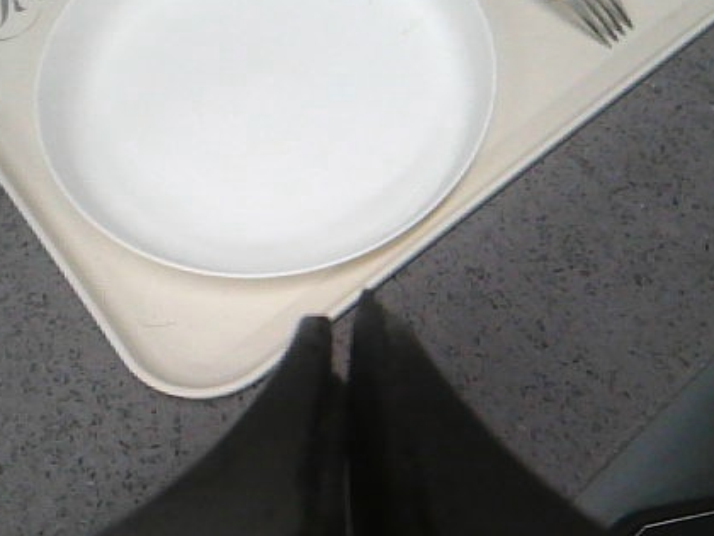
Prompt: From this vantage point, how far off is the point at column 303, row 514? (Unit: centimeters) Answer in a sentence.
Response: The camera is separated from the point at column 303, row 514 by 7.2 cm.

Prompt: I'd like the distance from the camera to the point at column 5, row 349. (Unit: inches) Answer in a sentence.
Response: The z-distance from the camera to the point at column 5, row 349 is 12.2 in.

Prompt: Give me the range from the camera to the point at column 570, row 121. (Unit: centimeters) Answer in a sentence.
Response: The camera sees the point at column 570, row 121 at a depth of 33.2 cm.

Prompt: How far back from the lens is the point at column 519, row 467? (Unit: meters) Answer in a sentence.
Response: Measured from the camera, the point at column 519, row 467 is 0.081 m away.

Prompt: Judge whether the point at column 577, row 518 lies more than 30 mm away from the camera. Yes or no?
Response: yes

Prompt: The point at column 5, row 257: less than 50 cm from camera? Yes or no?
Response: yes

